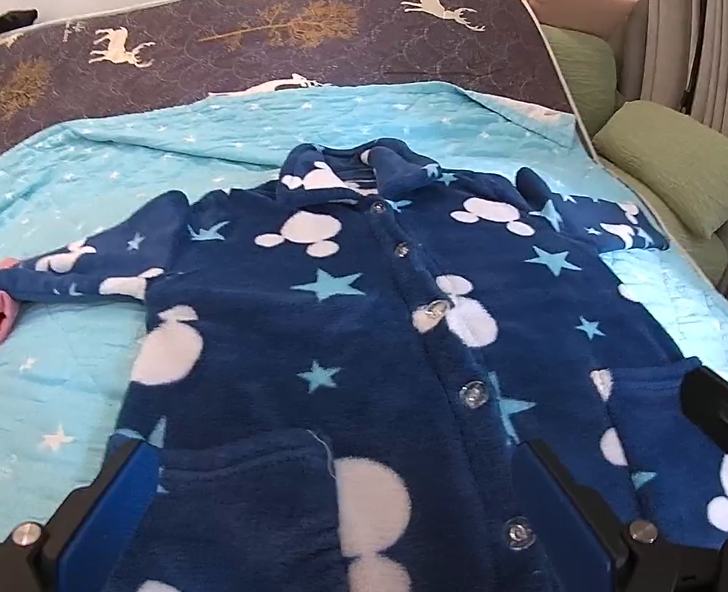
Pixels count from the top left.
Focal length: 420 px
| camera range to point (684, 203) | 77.1cm |
| closest to lens, point (267, 570) or point (448, 510) | Point (267, 570) |
| farther from camera (point (428, 477) vs point (585, 373)) | Point (585, 373) |
| point (448, 510) distance from point (585, 373) | 14.3cm |
| point (431, 509) depth value | 17.4cm |
| 3D dist point (267, 570) to point (483, 102) | 102.9cm |
| point (483, 102) range from camera | 92.2cm |
| direct distance point (684, 203)–point (431, 509) | 100.1cm |
